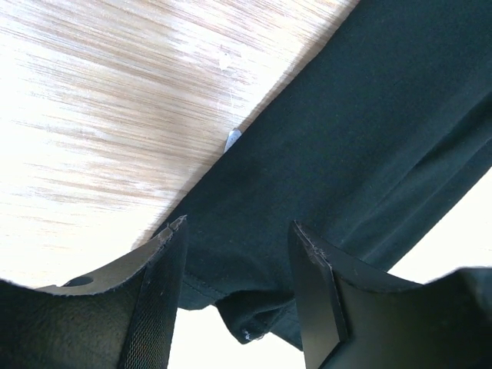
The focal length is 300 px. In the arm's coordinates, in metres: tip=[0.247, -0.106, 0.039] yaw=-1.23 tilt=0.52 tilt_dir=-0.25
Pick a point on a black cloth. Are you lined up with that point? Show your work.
Black cloth: at (374, 141)
Where the gripper would land: (226, 199)
Error right in the picture: about 0.090 m
Error up in the picture: about 0.027 m
Picture right, in the arm's axes = (cos(yaw), sin(yaw)) = (cos(-1.23), sin(-1.23)) = (0.334, -0.942)
Picture up, in the arm's axes = (-sin(yaw), cos(yaw)) = (0.942, 0.334)
Move = error right * picture right + error up * picture up = 0.090 * (0.334, -0.942) + 0.027 * (0.942, 0.334) = (0.055, -0.076) m
New position = tip + move = (0.247, -0.106) + (0.055, -0.076) = (0.302, -0.182) m
Length of the move = sqrt(0.055^2 + (-0.076)^2) = 0.094 m
Lined up (within 0.02 m)? 0.094 >= 0.02, so no
